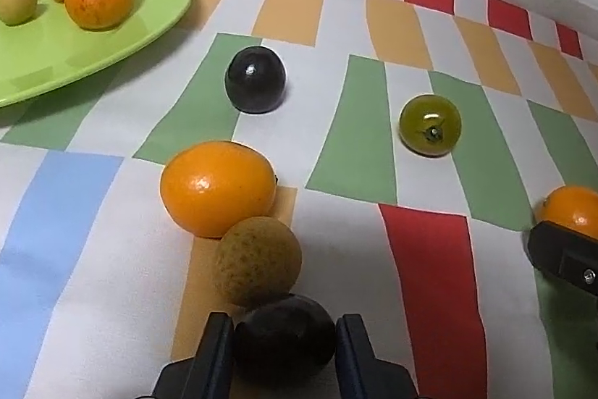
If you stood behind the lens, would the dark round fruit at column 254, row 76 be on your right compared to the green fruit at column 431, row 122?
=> no
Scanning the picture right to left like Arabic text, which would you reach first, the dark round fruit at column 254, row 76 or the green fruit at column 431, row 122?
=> the green fruit
